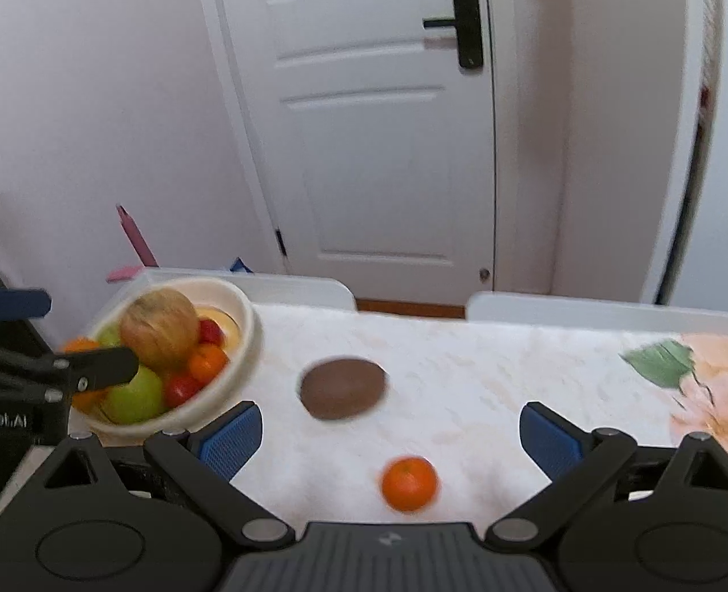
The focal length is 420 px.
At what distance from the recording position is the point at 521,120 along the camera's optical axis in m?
1.025

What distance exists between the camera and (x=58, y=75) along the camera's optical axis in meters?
0.659

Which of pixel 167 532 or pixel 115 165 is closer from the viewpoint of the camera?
pixel 167 532

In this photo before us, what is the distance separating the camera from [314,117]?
1210mm

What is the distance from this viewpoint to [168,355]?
321mm

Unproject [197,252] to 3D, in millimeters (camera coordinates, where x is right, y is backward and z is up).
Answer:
(-508, -1224, 133)

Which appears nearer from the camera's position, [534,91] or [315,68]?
[534,91]

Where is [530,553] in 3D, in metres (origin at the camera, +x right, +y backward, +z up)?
(0.024, -0.050, -0.038)

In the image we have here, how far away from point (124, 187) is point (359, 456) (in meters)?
0.952

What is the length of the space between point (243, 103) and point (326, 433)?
48.43 inches

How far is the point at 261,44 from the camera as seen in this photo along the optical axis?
1.094 metres

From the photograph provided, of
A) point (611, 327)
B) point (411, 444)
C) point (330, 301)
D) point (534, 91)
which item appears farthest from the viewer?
point (534, 91)

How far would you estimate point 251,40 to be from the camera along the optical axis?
1091 mm

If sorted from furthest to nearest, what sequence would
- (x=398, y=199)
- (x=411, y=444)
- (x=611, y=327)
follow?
(x=398, y=199), (x=611, y=327), (x=411, y=444)

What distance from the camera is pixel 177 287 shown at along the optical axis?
0.440 m

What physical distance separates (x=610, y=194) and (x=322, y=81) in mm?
902

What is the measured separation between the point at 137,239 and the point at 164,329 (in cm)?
35.2

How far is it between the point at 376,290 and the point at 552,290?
63.9cm

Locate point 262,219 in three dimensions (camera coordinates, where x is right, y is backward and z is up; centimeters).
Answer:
(-37.0, -150.5, 27.8)

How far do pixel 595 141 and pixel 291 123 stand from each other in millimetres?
916

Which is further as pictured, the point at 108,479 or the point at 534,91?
the point at 534,91

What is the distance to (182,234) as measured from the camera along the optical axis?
1153 mm

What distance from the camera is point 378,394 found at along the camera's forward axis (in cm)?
30.9
